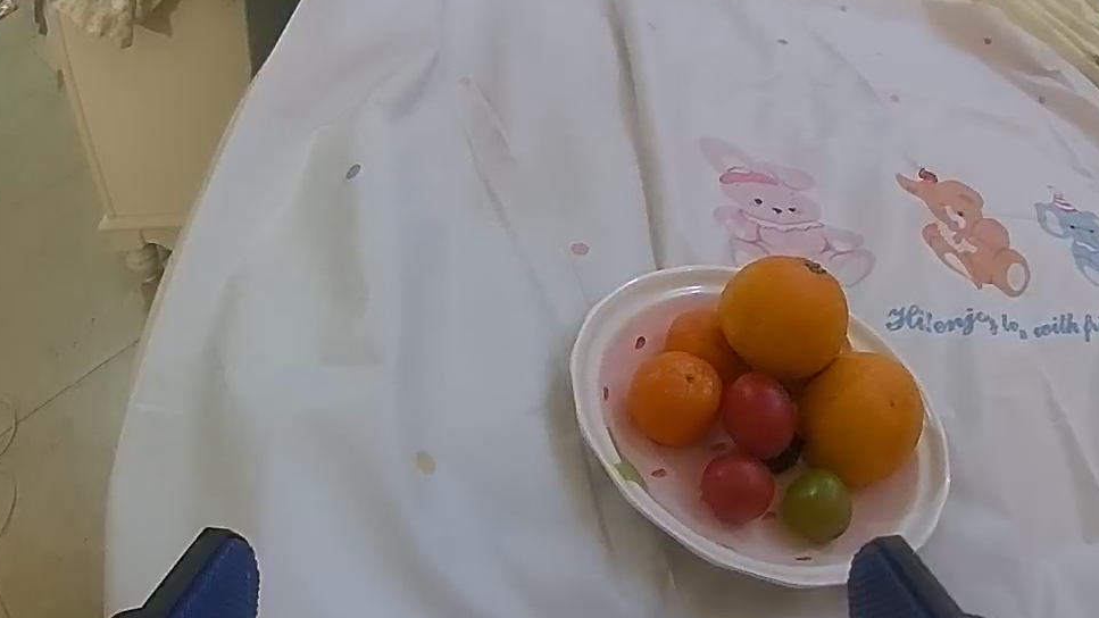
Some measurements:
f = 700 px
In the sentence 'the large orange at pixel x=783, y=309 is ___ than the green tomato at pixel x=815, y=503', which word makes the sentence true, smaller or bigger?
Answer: bigger
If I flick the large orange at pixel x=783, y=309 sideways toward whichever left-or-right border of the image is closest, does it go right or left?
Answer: right
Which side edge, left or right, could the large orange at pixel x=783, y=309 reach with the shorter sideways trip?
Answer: right
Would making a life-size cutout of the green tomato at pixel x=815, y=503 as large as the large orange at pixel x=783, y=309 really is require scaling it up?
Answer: yes
